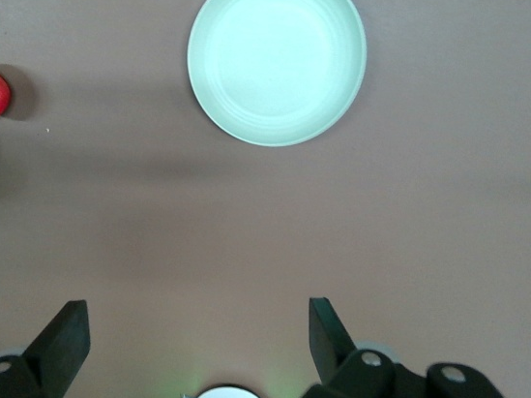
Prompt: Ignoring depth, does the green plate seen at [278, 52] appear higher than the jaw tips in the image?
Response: Yes.

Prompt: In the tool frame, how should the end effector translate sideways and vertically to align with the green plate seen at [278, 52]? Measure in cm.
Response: Right: 8.5 centimeters and up: 17.3 centimeters.

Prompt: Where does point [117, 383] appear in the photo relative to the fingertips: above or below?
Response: Below.

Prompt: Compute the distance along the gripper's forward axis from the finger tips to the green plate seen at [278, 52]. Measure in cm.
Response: Approx. 35.0 centimeters.

